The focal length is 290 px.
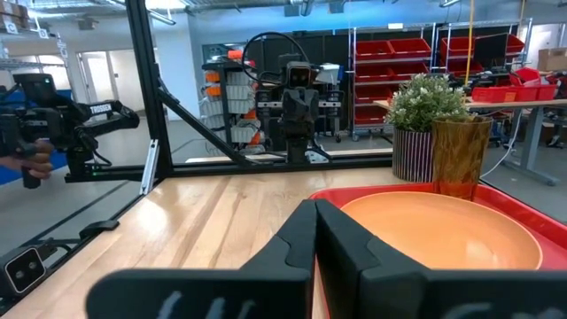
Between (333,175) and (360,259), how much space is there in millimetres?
670

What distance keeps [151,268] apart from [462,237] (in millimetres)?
446

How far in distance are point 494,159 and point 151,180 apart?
3594 mm

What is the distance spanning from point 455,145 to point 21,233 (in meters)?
3.288

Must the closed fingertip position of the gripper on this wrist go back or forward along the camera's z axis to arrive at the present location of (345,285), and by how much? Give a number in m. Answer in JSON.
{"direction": "back", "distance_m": 0.041}

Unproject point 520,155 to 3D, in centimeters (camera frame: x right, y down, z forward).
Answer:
(258.2, -6.8, 310.3)

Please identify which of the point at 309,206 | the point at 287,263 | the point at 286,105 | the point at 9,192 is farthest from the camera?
the point at 9,192

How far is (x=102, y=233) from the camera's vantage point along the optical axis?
51.1 cm

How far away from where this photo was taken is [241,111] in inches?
110.76

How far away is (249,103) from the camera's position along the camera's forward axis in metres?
2.796

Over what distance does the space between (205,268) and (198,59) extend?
5.545 m

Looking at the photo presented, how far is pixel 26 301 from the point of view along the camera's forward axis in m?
0.353

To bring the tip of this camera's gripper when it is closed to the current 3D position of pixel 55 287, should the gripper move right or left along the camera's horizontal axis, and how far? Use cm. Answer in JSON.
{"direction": "left", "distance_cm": 31.4}

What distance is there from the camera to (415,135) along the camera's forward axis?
2.002ft

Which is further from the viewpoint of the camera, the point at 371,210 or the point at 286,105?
the point at 286,105

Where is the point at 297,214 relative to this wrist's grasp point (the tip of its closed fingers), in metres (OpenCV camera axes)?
(-0.007, -0.002, -0.020)

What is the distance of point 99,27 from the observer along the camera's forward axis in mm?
4816

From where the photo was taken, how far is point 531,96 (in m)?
2.314

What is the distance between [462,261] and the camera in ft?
1.172

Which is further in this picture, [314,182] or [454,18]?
[454,18]

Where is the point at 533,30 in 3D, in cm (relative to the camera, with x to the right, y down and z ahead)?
(364.7, -191.9, 415.8)

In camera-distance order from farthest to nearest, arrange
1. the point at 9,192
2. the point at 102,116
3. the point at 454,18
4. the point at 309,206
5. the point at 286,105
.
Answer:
1. the point at 454,18
2. the point at 9,192
3. the point at 102,116
4. the point at 286,105
5. the point at 309,206

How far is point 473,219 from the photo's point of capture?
431 mm

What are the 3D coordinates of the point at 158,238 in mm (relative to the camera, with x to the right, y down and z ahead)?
(-213, 130, 482)

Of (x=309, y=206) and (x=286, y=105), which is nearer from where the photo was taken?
(x=309, y=206)

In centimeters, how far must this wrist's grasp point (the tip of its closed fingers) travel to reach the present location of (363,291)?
5.4

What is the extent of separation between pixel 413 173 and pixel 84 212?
10.491 ft
